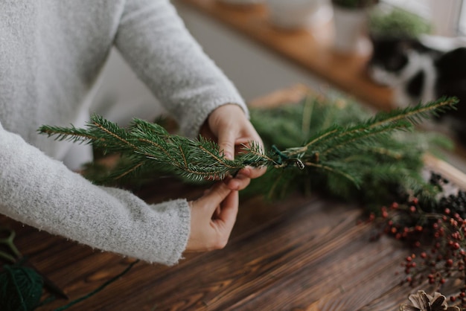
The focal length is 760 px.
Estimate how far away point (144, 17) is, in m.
1.15
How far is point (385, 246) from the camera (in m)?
1.12
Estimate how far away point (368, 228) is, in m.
1.16
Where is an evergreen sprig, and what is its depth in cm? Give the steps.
Position in the image: (313, 157)
Edge pixels: (39, 130), (452, 106)
Size in pixels = sqrt((452 - 39)^2 + (130 - 106)^2) = 414 px
Physical size: about 58.0 cm
Distance from the camera = focal length * physical size / size in pixels = 760 * 58.0 / 414 = 106.5 cm
